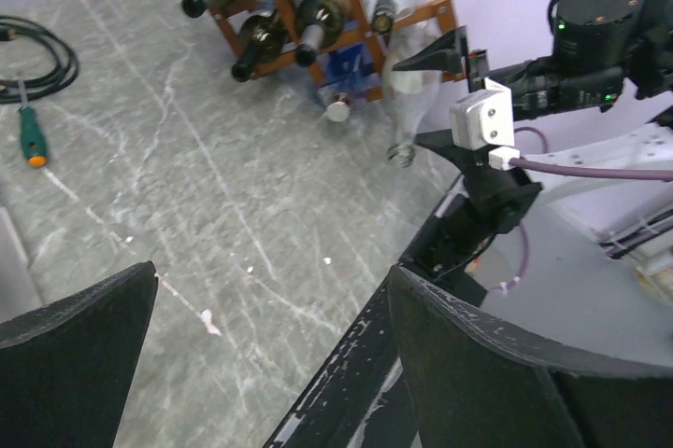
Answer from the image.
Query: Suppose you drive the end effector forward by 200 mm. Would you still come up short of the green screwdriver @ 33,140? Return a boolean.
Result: True
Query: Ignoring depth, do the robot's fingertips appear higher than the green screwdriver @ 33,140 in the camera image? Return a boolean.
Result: False.
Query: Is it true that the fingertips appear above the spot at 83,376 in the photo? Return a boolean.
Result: True.
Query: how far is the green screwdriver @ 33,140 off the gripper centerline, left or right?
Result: Close to 29.3 cm to the left.
